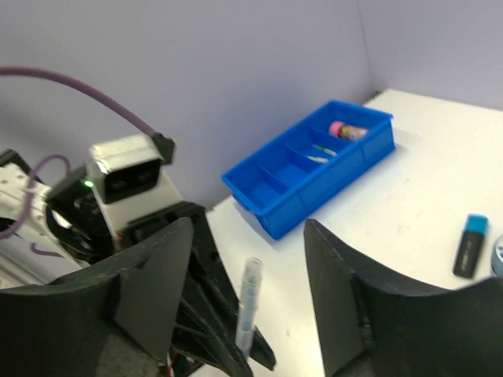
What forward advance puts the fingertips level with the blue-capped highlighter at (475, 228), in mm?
163
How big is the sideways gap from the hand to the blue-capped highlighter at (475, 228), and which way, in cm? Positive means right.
33
